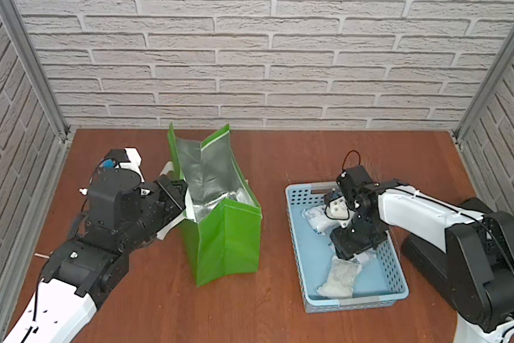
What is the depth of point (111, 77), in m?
1.13
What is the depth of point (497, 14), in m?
0.99
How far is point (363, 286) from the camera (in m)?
0.93
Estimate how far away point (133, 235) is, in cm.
59.1
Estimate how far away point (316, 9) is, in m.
0.98
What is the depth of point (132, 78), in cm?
113.3
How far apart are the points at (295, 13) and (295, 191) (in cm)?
42.0
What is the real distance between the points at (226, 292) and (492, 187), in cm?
76.9
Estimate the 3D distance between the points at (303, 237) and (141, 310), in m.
0.40
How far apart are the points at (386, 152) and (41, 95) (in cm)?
96.5
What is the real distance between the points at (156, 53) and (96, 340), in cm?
68.3
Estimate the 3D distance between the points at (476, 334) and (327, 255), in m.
0.44
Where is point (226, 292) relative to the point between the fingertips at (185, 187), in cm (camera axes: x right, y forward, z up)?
6.6, 18.6, -24.0
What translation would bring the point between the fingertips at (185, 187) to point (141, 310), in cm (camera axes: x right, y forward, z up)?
-11.4, 15.2, -26.9
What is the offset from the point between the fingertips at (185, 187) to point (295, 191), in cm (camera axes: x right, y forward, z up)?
22.8, 26.0, -2.1
